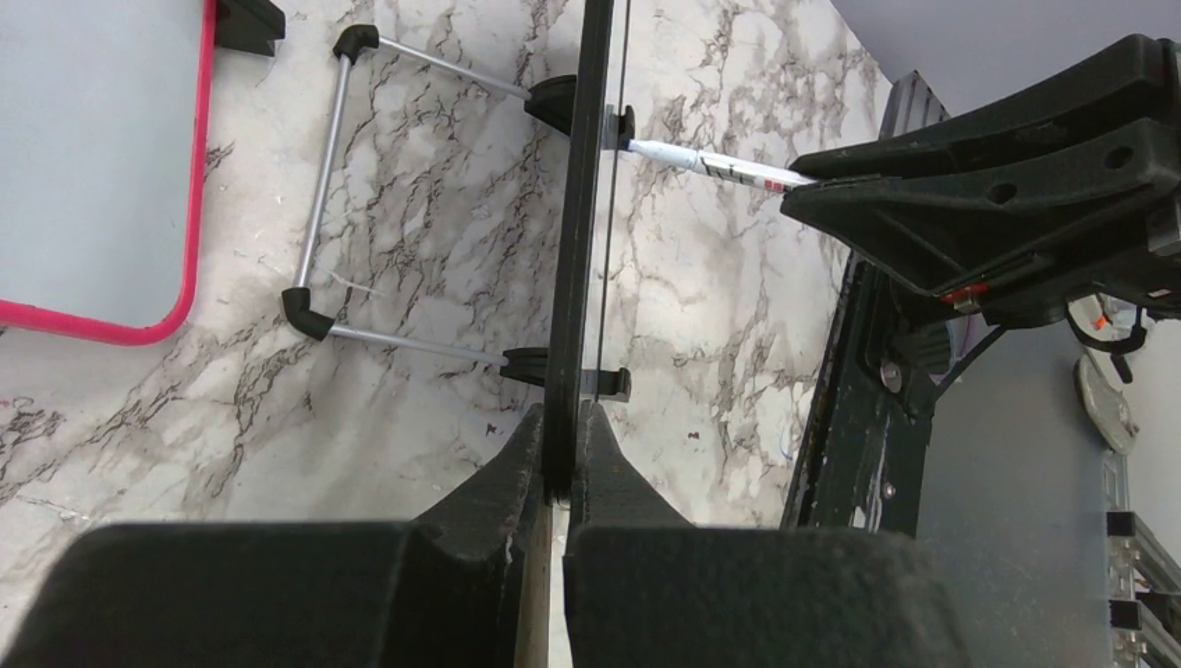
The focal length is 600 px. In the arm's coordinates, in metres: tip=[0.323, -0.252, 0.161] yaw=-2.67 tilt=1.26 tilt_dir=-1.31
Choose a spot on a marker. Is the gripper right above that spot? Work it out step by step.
Marker: pixel (756, 174)
Spot straight below the gripper: (395, 473)
Error right in the image ≈ 0.106 m
Error up in the image ≈ 0.119 m
Image right, in the arm's axes = (cos(yaw), sin(yaw)) = (cos(-2.67), sin(-2.67)) = (-0.891, -0.454)
Image up, in the arm's axes = (-sin(yaw), cos(yaw)) = (0.454, -0.891)
Move = error right × image right + error up × image up = 0.106 × (-0.891, -0.454) + 0.119 × (0.454, -0.891) = (-0.040, -0.154) m
Goal = tip + move = (0.323, -0.252) + (-0.040, -0.154) = (0.283, -0.406) m
Distance to move = √((-0.040)² + (-0.154)²) = 0.159 m
Lined up (within 0.02 m)? 0.159 ≥ 0.02, so no
